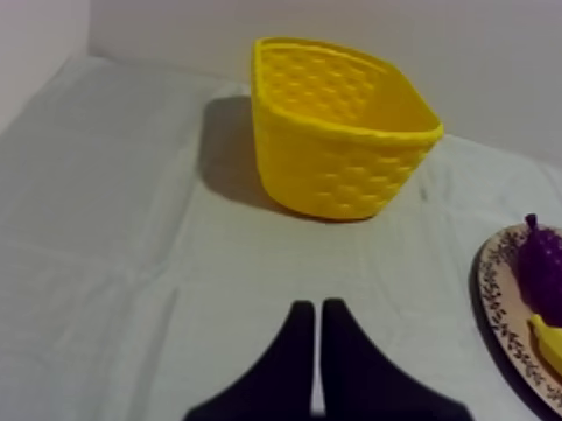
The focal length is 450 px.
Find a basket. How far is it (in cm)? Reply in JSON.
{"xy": [338, 130], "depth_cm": 37.5}
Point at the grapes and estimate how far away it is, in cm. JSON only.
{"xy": [550, 269], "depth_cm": 41.5}
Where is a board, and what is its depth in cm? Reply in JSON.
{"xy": [497, 306], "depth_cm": 40.6}
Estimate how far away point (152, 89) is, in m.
0.587
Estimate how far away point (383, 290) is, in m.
0.401
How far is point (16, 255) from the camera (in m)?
0.324
